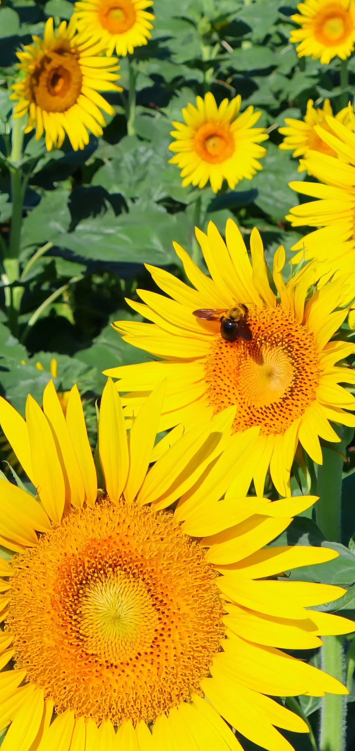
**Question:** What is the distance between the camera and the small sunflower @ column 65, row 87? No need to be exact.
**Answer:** 1.4m

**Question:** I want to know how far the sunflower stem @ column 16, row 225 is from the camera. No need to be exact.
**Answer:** 1.4m

